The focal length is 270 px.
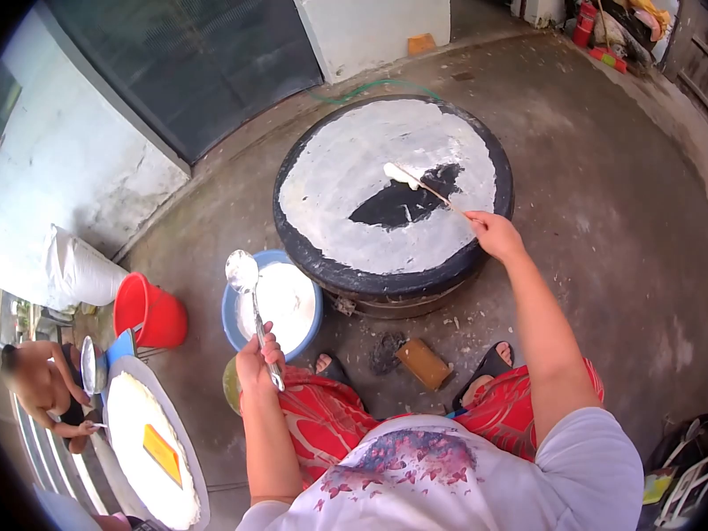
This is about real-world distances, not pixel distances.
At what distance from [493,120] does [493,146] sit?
0.56m

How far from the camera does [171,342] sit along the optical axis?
0.88 m

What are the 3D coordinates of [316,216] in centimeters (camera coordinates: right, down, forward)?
(-8.5, -11.2, 61.5)

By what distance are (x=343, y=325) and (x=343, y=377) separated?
16.0 centimetres

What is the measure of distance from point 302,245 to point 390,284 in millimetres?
216

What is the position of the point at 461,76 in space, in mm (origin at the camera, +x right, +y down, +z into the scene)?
(526, -943, 1047)

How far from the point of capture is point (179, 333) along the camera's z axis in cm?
91.8

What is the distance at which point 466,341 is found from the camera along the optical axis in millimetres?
725

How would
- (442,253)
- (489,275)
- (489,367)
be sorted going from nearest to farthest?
(442,253) < (489,367) < (489,275)

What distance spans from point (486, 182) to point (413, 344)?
17.96 inches

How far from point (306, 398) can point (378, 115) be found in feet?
2.33

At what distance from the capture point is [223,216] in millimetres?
1092

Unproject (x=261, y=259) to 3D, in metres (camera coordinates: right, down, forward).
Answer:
(-0.302, -0.017, 0.851)

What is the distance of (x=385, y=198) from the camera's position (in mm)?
581

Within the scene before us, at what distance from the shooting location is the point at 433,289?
1.711 feet

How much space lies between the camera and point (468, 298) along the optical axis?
2.491 ft

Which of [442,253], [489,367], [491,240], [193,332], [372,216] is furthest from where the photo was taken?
[193,332]

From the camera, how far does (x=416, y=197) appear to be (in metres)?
0.56

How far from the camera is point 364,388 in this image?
0.75 m

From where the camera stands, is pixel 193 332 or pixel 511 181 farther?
pixel 193 332

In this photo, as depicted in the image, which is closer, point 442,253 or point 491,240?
point 491,240

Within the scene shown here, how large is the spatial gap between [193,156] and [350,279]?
3.853 ft

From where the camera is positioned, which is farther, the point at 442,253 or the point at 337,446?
the point at 442,253
